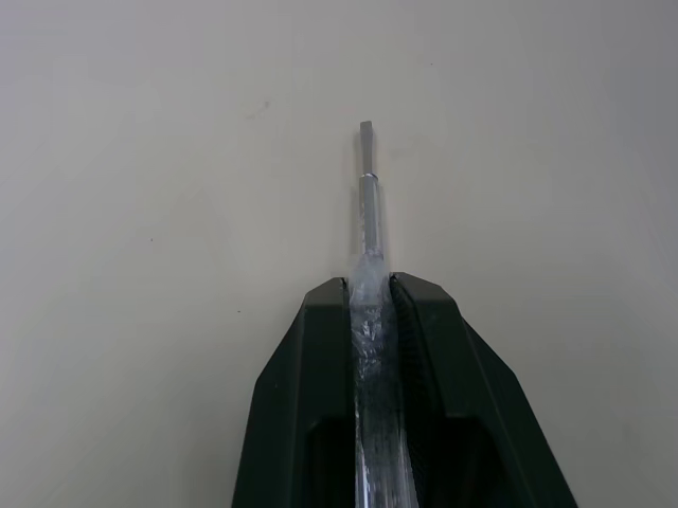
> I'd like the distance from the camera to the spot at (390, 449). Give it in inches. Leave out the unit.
3.0
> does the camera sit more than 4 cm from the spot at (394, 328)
yes
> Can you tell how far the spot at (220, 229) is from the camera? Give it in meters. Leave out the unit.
0.113
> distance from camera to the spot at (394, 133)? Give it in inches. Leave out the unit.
4.8
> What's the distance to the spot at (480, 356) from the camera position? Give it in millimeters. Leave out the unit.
66
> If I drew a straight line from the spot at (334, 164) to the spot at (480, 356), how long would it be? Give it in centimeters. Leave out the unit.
7.2
